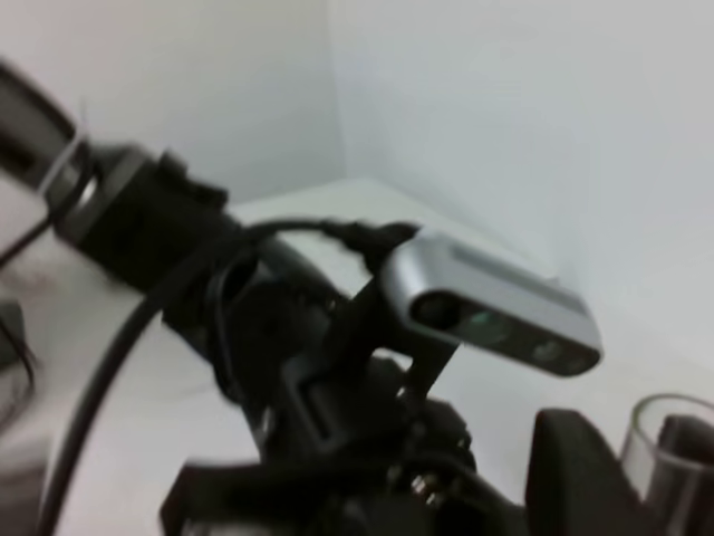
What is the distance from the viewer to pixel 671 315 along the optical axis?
0.66 meters

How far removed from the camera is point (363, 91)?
1.26 meters

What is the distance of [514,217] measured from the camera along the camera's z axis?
0.89m

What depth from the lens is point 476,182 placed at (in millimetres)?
960

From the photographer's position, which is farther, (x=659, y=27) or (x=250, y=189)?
(x=250, y=189)

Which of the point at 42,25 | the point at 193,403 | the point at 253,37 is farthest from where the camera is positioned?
the point at 253,37

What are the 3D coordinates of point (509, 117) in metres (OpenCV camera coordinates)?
(0.203, -0.210, 0.841)

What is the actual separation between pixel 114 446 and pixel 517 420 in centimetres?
37.0

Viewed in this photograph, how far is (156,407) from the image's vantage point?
2.248ft

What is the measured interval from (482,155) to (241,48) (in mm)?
554

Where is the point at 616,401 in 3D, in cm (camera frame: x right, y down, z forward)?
(24.3, 10.1, 61.1)

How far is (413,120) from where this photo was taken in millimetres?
1097

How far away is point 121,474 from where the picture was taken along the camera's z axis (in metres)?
0.60

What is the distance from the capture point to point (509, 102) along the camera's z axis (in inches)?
32.74

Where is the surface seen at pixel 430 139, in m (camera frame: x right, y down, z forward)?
(0.133, -0.232, 1.060)

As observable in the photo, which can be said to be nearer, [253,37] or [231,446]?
[231,446]

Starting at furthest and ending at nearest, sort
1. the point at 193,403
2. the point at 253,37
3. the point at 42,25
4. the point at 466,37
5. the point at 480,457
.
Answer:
the point at 253,37 > the point at 42,25 > the point at 466,37 > the point at 193,403 > the point at 480,457

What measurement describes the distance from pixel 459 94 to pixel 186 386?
1.778 ft

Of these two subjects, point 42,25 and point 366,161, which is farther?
point 366,161

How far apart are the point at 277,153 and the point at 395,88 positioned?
1.057 ft

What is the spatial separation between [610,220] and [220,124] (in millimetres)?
804

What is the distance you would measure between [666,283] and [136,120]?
0.93 metres

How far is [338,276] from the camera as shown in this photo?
89.5 cm
